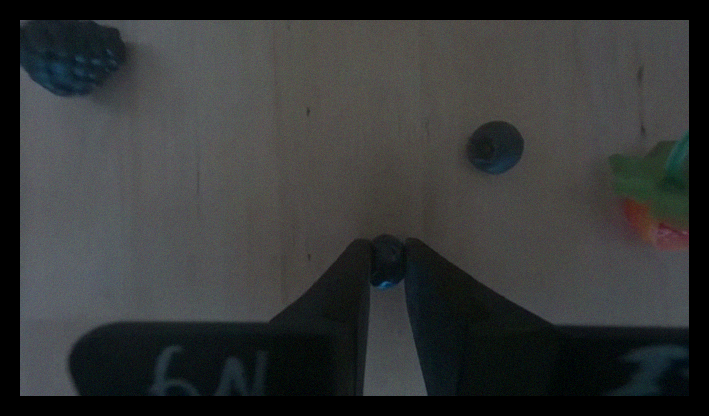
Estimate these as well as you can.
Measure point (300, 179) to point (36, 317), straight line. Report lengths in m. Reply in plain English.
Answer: Roughly 0.110 m in a straight line.
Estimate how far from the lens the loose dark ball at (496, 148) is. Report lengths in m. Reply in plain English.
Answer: Around 0.106 m.
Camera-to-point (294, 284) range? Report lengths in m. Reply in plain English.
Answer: It's 0.116 m away.
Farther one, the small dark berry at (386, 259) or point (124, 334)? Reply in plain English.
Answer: Looks like the small dark berry at (386, 259).
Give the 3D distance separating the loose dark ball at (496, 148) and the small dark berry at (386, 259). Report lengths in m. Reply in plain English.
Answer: The distance is about 0.049 m.
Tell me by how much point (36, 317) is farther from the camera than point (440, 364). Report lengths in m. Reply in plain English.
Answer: Point (36, 317) is farther by 0.047 m.
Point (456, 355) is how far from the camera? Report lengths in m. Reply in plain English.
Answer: It's roughly 0.066 m from the lens.
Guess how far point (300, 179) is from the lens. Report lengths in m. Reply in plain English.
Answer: That's 0.115 m.
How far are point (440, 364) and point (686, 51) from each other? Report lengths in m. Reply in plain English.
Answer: Roughly 0.122 m in a straight line.
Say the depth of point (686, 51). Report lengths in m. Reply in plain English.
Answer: The camera is 0.105 m from point (686, 51).
